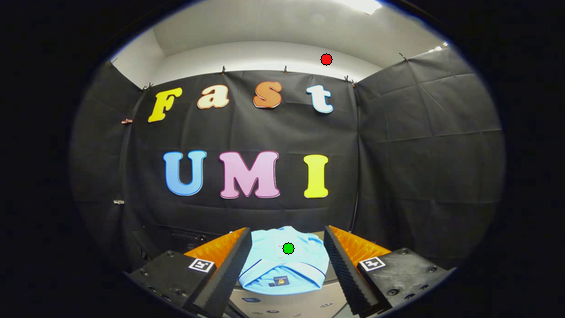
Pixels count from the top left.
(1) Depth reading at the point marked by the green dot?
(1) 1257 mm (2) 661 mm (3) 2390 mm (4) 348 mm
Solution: (4) 348 mm
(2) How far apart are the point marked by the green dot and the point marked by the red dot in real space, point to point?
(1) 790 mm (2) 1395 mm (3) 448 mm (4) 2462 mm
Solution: (4) 2462 mm
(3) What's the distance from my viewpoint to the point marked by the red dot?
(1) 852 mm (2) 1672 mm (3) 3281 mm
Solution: (2) 1672 mm
